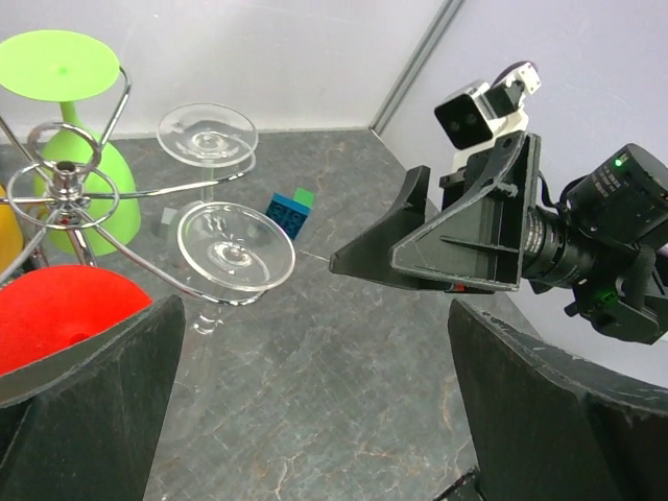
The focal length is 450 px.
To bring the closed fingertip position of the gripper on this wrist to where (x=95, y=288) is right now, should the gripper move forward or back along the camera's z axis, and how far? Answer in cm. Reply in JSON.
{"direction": "forward", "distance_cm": 5.8}

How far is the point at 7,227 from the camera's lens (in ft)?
1.09

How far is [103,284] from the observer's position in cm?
21.0

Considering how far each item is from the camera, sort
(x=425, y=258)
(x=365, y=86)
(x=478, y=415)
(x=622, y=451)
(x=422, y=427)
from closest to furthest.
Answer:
(x=622, y=451) < (x=478, y=415) < (x=425, y=258) < (x=422, y=427) < (x=365, y=86)

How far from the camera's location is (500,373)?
0.352ft

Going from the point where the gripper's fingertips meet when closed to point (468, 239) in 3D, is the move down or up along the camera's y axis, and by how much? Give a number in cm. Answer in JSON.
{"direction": "up", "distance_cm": 2.6}

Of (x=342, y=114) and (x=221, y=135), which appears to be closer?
(x=221, y=135)

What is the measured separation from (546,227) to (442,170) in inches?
29.16

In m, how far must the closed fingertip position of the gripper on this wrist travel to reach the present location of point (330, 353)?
0.52

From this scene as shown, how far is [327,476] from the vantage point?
541 millimetres

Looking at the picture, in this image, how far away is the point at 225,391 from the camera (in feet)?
1.81

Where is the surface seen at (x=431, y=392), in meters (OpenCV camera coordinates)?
(0.148, 0.217, 0.688)

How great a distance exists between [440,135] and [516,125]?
0.73 metres

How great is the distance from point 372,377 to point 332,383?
0.223 ft

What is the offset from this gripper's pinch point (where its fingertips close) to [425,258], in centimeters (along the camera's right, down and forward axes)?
(5.7, -1.5, 10.5)

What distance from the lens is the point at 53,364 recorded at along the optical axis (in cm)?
8.9

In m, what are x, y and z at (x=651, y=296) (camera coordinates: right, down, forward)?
(0.239, 0.035, 0.342)

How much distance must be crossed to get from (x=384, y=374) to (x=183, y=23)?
614mm

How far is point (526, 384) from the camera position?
0.09 m

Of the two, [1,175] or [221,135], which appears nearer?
[221,135]

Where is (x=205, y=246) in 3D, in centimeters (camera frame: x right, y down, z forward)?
(-7.2, -0.2, 25.1)

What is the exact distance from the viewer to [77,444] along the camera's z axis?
8.2 cm

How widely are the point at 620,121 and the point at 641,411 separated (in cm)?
85.6

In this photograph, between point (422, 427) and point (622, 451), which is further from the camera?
point (422, 427)

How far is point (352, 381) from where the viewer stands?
0.64 metres

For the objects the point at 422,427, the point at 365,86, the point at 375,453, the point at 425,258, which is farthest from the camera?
the point at 365,86

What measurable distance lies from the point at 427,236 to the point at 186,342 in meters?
0.41
